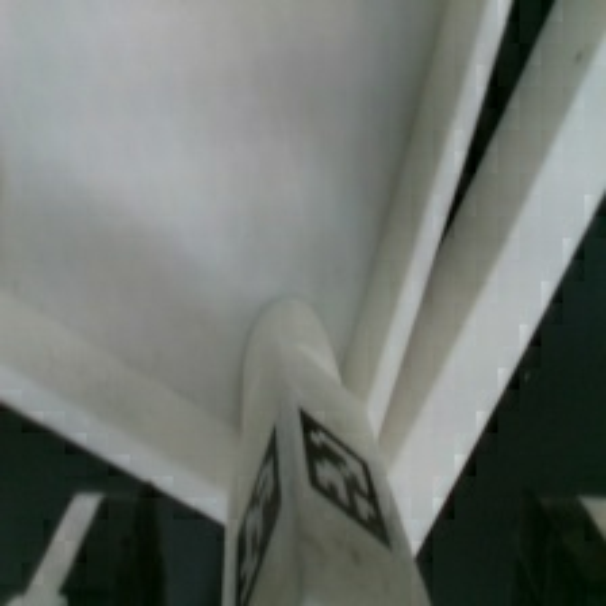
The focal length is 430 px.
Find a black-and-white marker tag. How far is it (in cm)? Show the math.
Pixel: (336, 469)
Edges: (327, 499), (362, 457)
Size in the image = sqrt((362 - 327)^2 + (499 - 457)^2) = 55 px
Real size: about 1.1 cm
Depth = focal length * real size / size in the image = 430 * 1.1 / 55 = 8.6 cm
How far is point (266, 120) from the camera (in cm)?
14.0
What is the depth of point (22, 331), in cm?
13.3
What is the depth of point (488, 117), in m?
0.146
